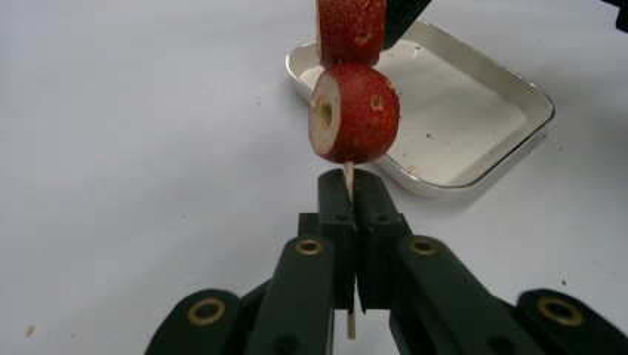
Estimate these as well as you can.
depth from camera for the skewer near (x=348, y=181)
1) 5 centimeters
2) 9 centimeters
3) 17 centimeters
2
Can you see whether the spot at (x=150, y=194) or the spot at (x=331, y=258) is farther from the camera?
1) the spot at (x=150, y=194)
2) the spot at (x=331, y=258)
1
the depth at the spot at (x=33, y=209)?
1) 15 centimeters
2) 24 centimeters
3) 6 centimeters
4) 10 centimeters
1
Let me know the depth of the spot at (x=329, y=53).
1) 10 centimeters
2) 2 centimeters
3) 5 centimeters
1
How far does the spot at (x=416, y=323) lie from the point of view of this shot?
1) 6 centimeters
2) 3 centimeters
1
